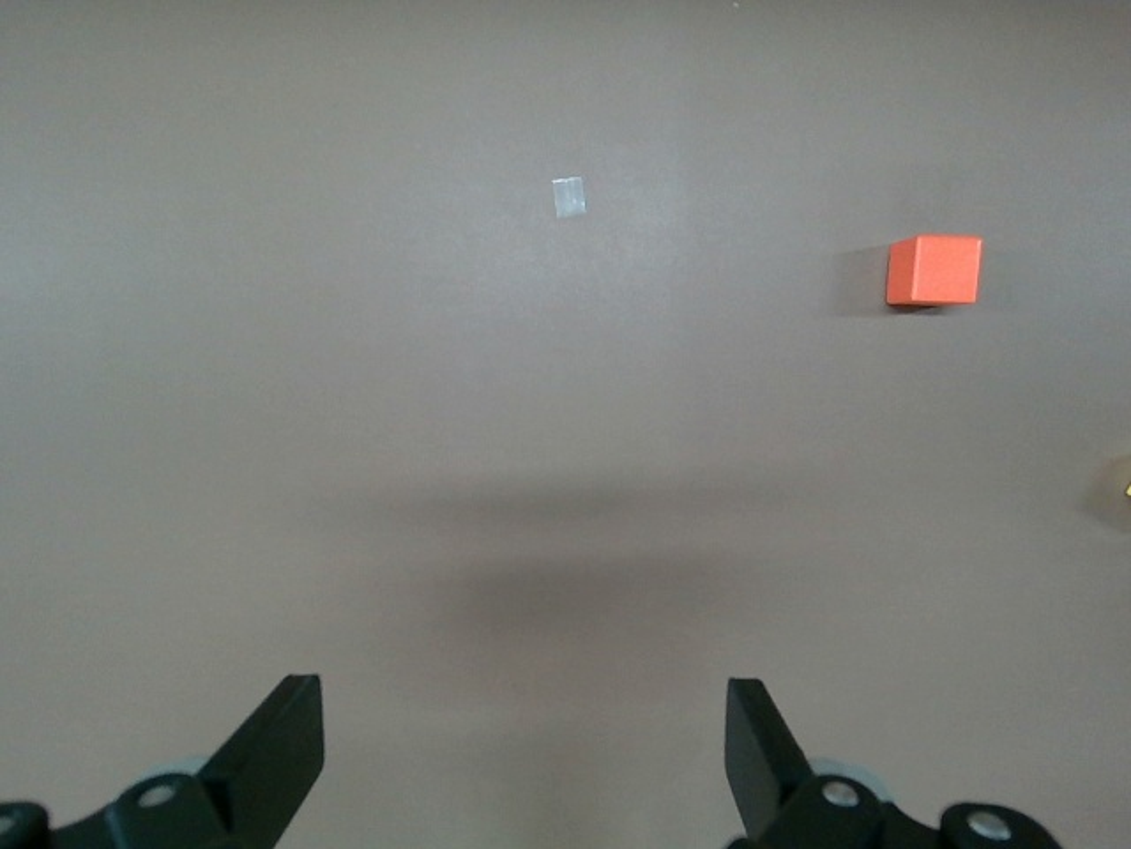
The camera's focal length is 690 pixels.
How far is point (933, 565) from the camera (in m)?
0.594
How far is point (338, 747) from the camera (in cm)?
62.8
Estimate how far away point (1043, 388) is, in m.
0.571
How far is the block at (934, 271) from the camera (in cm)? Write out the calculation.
Actual size ~ 5.3 cm
Edges: (934, 234), (934, 305)
Size in the image = 305 - 234 = 71 px
Distance from the camera = focal length * actual size / size in the image = 690 * 5.3 / 71 = 51.5 cm
